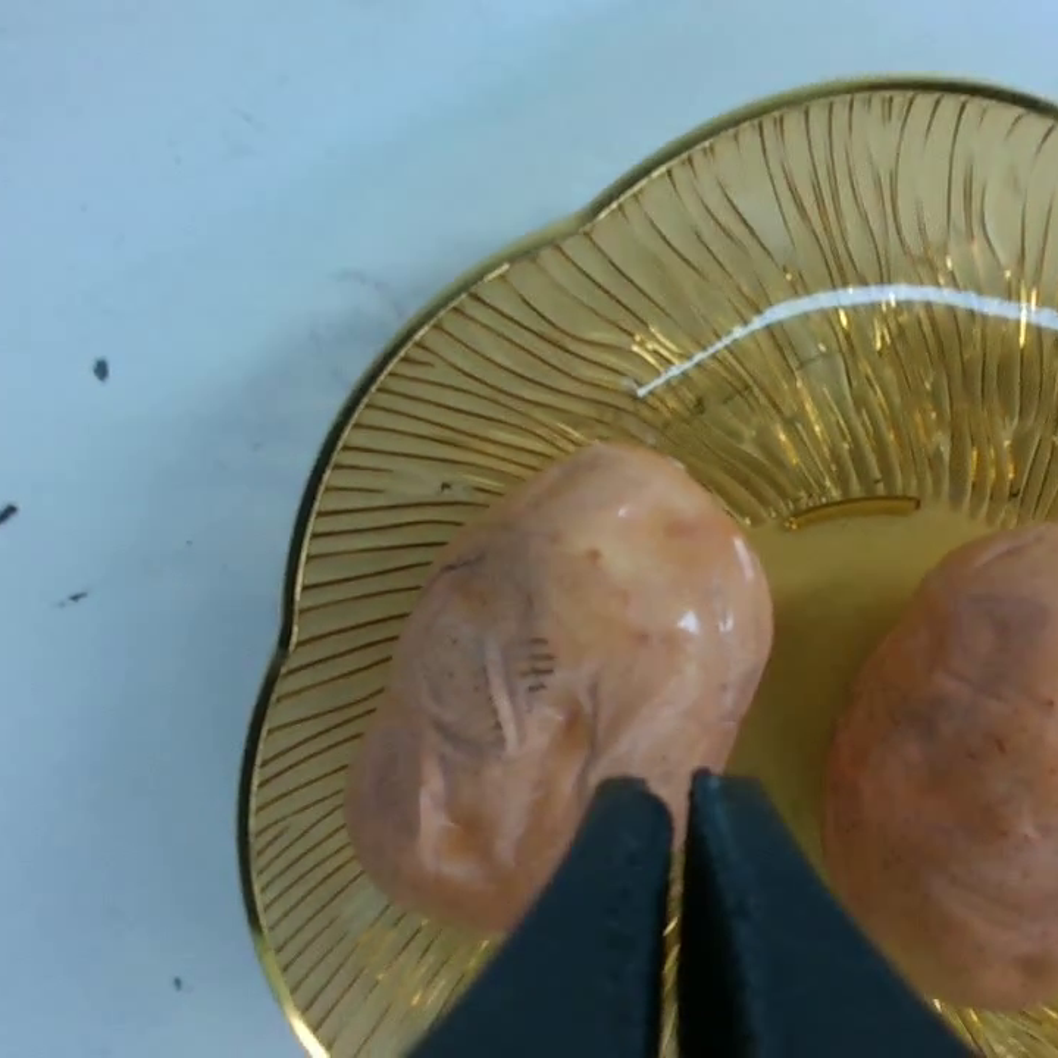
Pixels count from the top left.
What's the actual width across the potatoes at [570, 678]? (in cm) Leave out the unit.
5.6
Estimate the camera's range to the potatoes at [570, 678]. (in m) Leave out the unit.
0.199
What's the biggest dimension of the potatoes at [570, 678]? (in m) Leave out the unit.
0.084
